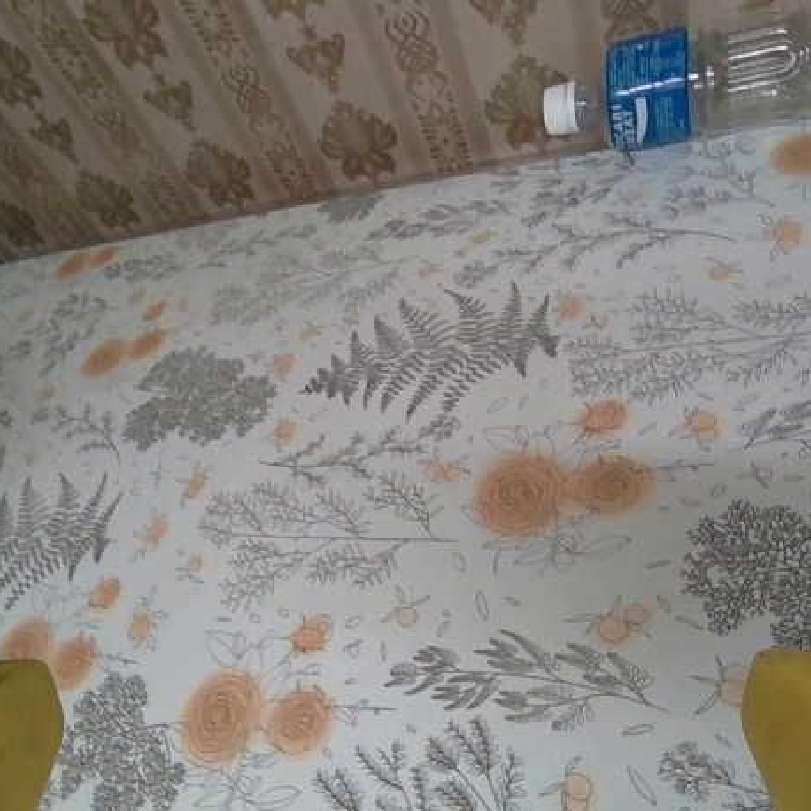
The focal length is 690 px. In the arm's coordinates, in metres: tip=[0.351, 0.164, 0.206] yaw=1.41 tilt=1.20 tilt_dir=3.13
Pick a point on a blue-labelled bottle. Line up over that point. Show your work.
Blue-labelled bottle: pixel (689, 75)
Spot straight below the gripper: below the picture
Offset right in the picture ≈ 0.138 m
Offset up in the picture ≈ 0.374 m
Picture right, in the arm's axes = (cos(yaw), sin(yaw)) = (cos(1.41), sin(1.41)) = (0.160, 0.987)
Picture up, in the arm's axes = (-sin(yaw), cos(yaw)) = (-0.987, 0.160)
Move = offset right × picture right + offset up × picture up = 0.138 × (0.160, 0.987) + 0.374 × (-0.987, 0.160) = (-0.347, 0.196) m
New position = tip + move = (0.351, 0.164) + (-0.347, 0.196) = (0.004, 0.360) m
Distance to move = √((-0.347)² + 0.196²) = 0.399 m
Already lined up (within 0.02 m)? 0.399 ≥ 0.02, so no
